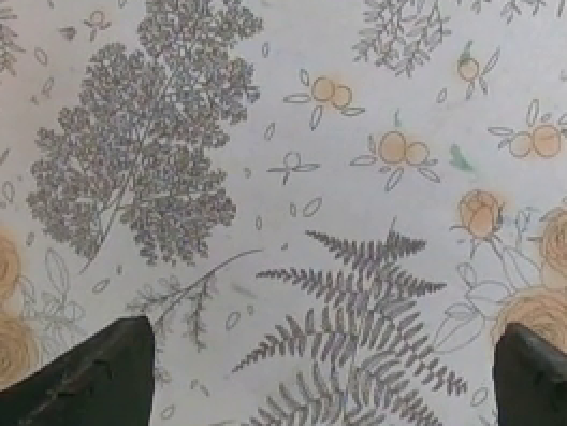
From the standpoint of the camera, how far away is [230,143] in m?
0.350

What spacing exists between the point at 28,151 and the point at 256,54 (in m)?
0.107

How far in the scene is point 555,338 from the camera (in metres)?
0.337

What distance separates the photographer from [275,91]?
0.344 m

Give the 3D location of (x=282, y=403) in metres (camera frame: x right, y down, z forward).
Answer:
(0.000, 0.082, 0.360)

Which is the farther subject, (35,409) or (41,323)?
(41,323)

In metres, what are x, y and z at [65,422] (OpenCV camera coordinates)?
(-0.026, 0.025, 0.102)

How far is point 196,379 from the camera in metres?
0.365

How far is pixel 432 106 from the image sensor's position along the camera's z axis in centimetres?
33.5

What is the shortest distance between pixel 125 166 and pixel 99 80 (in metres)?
0.037

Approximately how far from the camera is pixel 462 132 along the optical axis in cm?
33.4

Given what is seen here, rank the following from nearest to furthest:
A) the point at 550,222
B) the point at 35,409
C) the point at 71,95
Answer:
the point at 35,409, the point at 550,222, the point at 71,95

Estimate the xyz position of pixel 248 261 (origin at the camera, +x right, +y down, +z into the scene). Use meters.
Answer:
(-0.015, 0.021, 0.355)

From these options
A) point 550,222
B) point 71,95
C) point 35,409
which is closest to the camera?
point 35,409

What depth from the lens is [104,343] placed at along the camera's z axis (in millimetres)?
131

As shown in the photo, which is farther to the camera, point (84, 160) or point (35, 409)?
point (84, 160)

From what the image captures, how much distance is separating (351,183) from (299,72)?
0.164 feet

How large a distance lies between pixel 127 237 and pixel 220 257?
4.1 centimetres

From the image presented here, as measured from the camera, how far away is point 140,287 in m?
0.364

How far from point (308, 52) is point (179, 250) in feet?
0.324

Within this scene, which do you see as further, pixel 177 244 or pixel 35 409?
pixel 177 244

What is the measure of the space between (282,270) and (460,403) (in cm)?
9.4

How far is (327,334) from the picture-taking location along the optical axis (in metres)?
0.353
